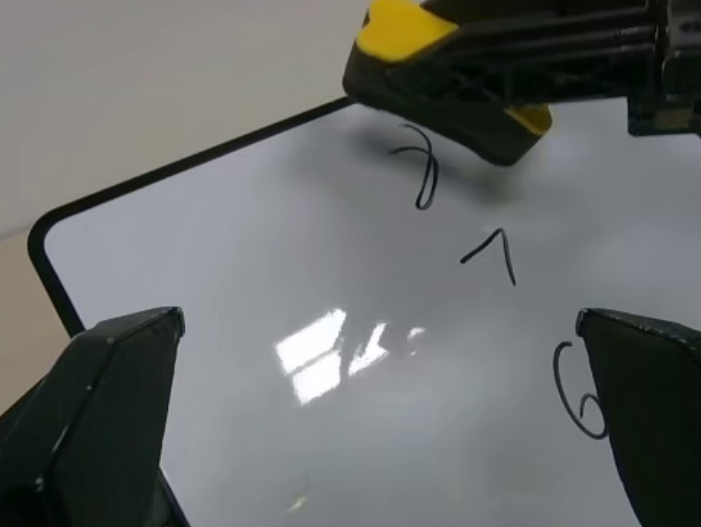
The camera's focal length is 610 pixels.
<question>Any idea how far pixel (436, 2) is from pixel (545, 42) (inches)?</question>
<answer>1.7 in</answer>
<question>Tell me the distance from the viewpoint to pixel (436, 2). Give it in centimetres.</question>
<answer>17.6 cm</answer>
